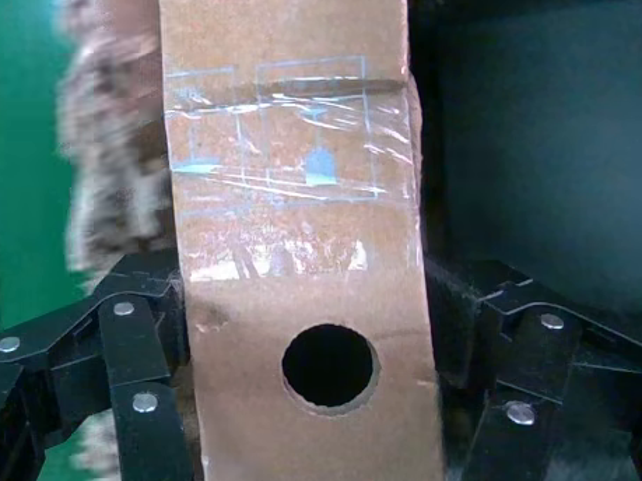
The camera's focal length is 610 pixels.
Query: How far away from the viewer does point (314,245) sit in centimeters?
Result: 14cm.
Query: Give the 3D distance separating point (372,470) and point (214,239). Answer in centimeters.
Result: 6cm.
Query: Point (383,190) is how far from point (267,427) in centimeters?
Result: 6cm.
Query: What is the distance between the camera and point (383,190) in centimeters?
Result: 14cm.
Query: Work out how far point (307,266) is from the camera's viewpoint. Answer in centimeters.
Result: 14cm.
